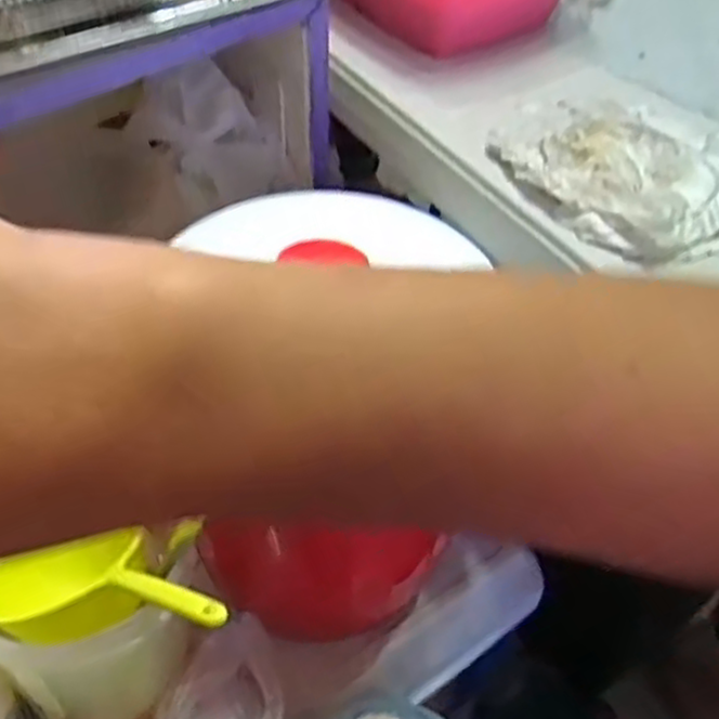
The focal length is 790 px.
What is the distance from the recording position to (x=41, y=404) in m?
0.121

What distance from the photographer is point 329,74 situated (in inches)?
26.80

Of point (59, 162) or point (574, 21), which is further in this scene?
point (59, 162)

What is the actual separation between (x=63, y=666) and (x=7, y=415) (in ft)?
1.503

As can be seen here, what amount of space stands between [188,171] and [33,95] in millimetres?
178

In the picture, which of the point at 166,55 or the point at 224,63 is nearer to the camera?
the point at 166,55

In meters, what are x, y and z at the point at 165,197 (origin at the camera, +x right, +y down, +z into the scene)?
(-0.177, -0.145, 0.727)

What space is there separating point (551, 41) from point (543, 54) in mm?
25

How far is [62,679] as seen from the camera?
50.8 centimetres

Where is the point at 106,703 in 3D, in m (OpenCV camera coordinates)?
(-0.193, 0.262, 0.569)

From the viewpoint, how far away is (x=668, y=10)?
0.750 meters

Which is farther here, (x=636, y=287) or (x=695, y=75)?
(x=695, y=75)

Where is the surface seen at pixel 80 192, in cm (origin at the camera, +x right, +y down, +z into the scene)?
(-29.5, -17.4, 84.3)

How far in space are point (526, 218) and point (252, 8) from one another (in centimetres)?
25.0

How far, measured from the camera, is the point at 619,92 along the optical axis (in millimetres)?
664

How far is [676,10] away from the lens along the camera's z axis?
2.451 ft

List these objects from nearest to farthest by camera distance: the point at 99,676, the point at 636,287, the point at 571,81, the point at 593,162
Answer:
the point at 636,287, the point at 99,676, the point at 593,162, the point at 571,81

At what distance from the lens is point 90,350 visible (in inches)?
4.87

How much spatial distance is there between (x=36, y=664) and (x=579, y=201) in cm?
47.5

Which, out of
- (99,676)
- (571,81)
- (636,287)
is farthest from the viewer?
(571,81)

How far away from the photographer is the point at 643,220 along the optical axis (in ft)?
1.712

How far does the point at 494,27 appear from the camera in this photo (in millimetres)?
706

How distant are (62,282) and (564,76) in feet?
2.101
